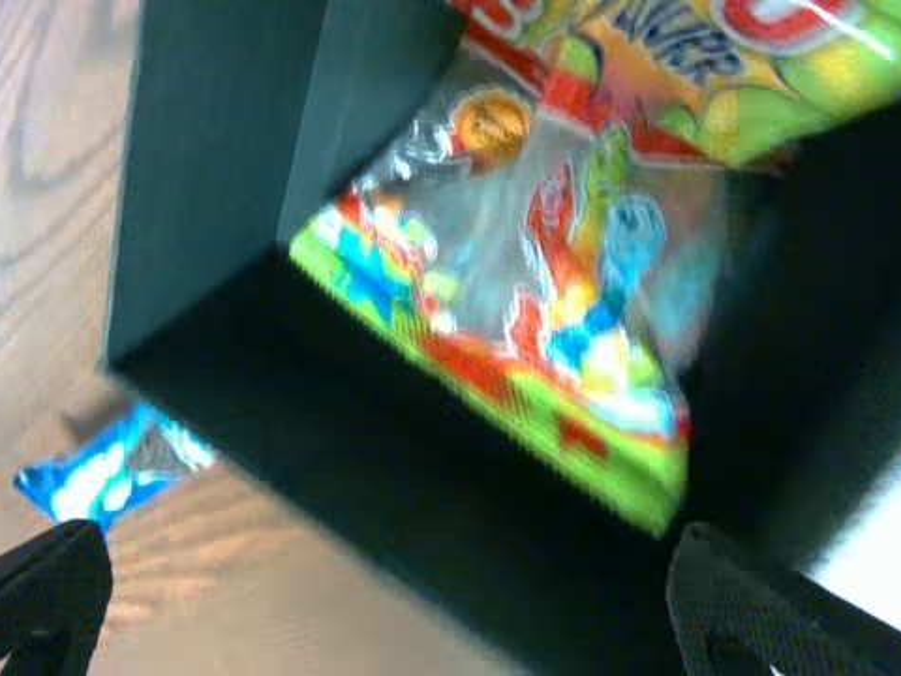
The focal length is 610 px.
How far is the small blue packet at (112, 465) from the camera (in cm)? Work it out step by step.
True size ≈ 4.2 cm
Opposite edges: (95, 436), (136, 506)
Size in pixels = √((136 − 95)² + (506 − 436)²) = 81 px
Depth = focal length × true size ÷ size in pixels = 610 × 4.2 ÷ 81 = 31.6 cm
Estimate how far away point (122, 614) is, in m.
0.386
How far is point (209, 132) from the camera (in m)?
0.199
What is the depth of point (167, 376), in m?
0.204
